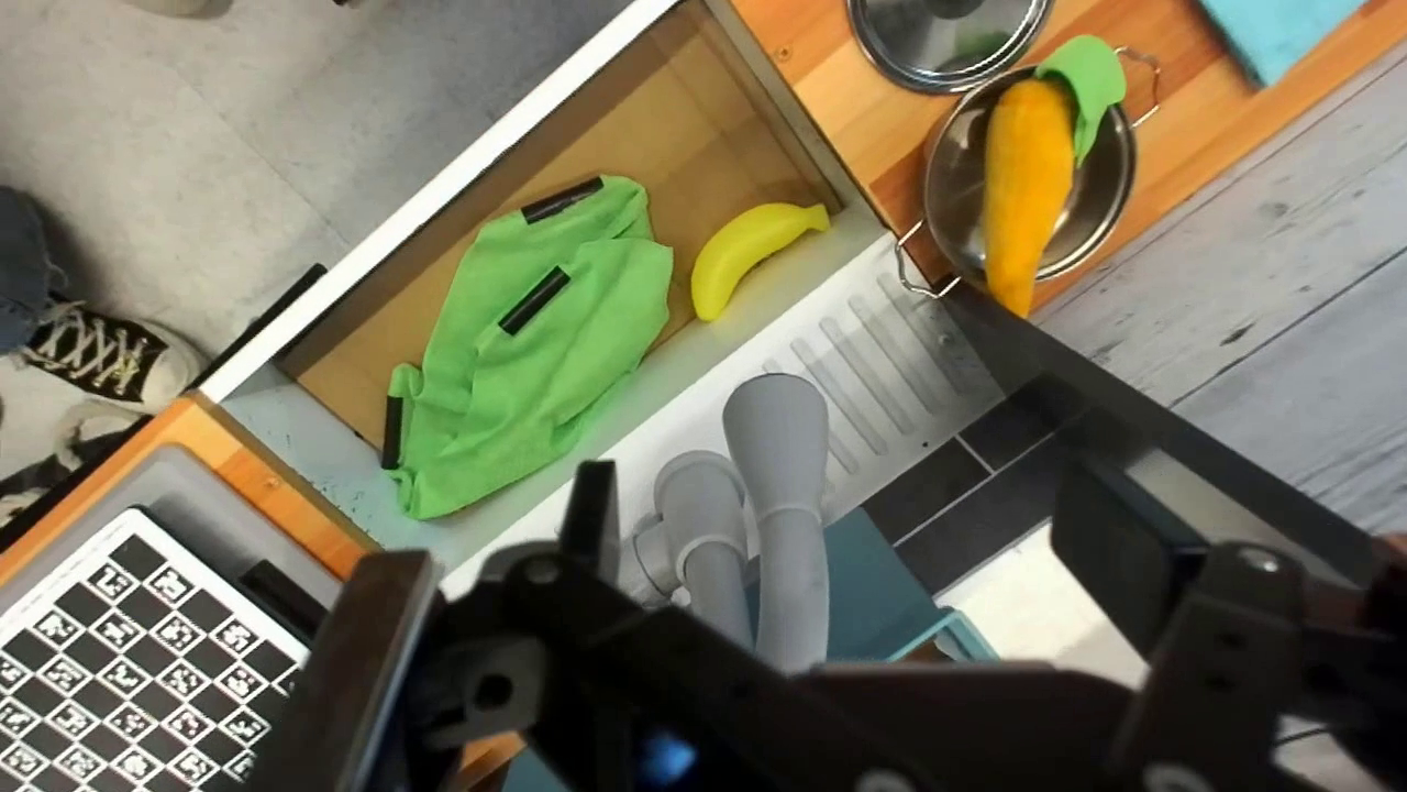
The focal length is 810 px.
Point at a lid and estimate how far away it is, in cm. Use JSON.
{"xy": [940, 45], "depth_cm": 36.4}
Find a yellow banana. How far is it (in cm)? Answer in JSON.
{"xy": [764, 229], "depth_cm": 48.1}
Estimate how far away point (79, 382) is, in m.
0.90
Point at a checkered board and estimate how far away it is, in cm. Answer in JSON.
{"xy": [148, 663], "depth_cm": 41.4}
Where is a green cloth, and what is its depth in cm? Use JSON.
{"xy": [500, 394], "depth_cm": 49.9}
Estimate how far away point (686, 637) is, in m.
0.09
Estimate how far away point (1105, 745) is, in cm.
7.8
